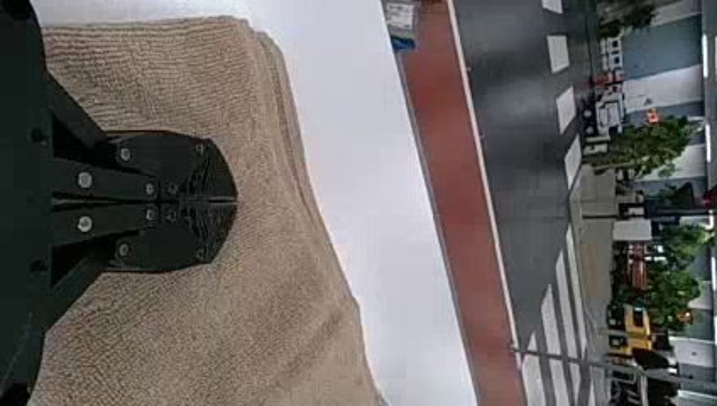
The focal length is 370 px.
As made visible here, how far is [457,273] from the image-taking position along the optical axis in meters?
2.35

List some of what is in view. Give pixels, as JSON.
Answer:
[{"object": "towel", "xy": [186, 329]}]

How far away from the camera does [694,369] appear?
34.323 ft

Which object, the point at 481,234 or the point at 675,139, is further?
the point at 675,139

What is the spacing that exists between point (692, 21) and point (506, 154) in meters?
12.02

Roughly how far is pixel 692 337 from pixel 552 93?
10184 mm

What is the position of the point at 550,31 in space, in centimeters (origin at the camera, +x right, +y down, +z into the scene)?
(305.8, -271.5, 578.9)

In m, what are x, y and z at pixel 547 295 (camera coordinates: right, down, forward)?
(2.214, 1.102, 4.279)

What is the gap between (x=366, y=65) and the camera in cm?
33.1

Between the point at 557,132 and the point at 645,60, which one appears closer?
the point at 557,132

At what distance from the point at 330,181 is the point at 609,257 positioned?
446.82 inches

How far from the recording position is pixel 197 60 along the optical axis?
19.9cm

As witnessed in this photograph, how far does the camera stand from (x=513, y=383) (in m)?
3.09

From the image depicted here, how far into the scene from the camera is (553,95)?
5589mm

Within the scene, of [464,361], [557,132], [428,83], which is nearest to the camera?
[464,361]

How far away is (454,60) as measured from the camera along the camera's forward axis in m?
2.57

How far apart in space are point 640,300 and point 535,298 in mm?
6777

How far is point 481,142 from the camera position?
9.507ft
